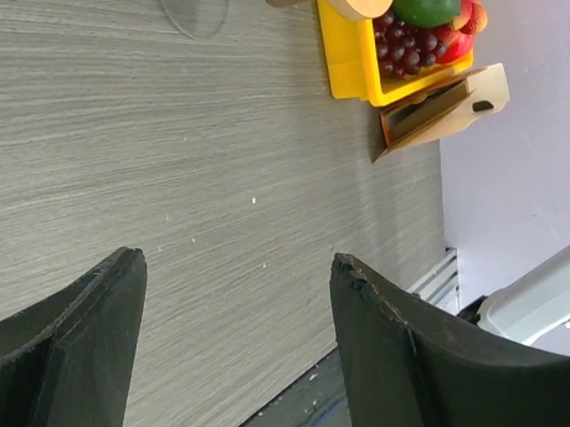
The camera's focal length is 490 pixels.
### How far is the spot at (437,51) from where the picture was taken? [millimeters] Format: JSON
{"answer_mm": 621}

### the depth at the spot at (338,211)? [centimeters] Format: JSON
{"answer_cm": 56.5}

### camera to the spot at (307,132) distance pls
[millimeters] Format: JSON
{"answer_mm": 507}

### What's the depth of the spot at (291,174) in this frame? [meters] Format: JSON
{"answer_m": 0.485}

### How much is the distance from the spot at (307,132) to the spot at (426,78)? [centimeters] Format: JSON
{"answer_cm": 20.3}

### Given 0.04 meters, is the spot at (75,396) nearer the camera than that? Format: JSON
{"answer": false}

